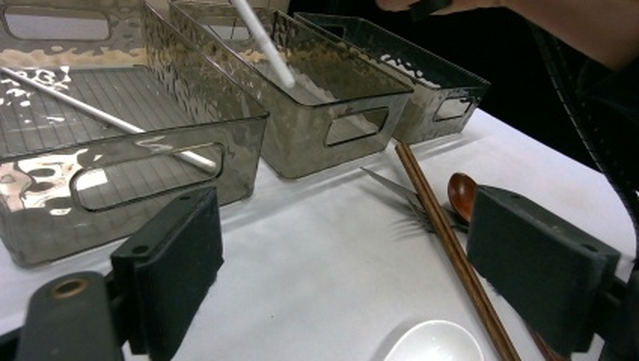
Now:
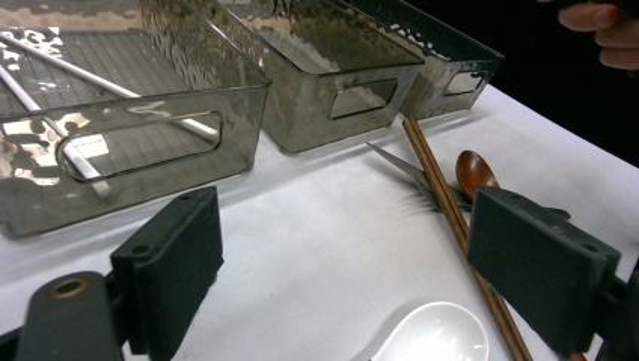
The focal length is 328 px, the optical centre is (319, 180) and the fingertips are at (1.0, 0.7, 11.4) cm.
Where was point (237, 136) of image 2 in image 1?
[237, 164]
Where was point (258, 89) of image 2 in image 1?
[257, 121]
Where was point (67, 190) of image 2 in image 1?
[77, 219]
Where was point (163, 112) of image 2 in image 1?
[168, 145]
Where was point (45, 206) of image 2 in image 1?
[56, 235]
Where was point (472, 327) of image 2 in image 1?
[467, 344]
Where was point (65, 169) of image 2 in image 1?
[77, 199]
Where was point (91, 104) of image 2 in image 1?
[100, 140]
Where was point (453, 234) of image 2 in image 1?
[446, 255]
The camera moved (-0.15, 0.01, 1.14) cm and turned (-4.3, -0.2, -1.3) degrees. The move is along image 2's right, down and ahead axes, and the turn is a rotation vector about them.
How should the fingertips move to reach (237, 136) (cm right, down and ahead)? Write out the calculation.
Match in image 1: (237, 164)
Lens distortion: small
Corrected for the turn = (237, 164) rotated by (4.3, 0.2, 1.3) degrees = (238, 137)
Shift in x = 238 − 237 = 1 px, too small to triangulate
Depth by eye ≈ 21.8 cm
Right of the camera = (x − centre x) × depth / focal length = (237 − 319) × 21.8 / 328 = -5.5 cm
Down from the camera = (y − centre y) × depth / focal length = (136 − 180) × 21.8 / 328 = -2.9 cm
From the fingertips = (right, down, depth) − fingertips = (-5.5, -2.9, 21.8) − (1.0, 0.7, 11.4) = (-6.5, -3.6, 10.4) cm
Between the fingers? no
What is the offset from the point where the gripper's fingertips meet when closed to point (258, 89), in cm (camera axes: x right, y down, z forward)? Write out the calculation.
Match in image 1: (257, 121)
Lens distortion: small
Corrected for the turn = (257, 121) rotated by (4.3, 0.2, 1.3) degrees = (259, 94)
Shift in y = 94 − 89 = 5 px, too small to triangulate
Depth by eye ≈ 20.2 cm
Right of the camera = (x − centre x) × depth / focal length = (258 − 319) × 20.2 / 328 = -3.8 cm
Down from the camera = (y − centre y) × depth / focal length = (89 − 180) × 20.2 / 328 = -5.6 cm
From the fingertips = (right, down, depth) − fingertips = (-3.8, -5.6, 20.2) − (1.0, 0.7, 11.4) = (-4.8, -6.3, 8.8) cm
Between the fingers? no
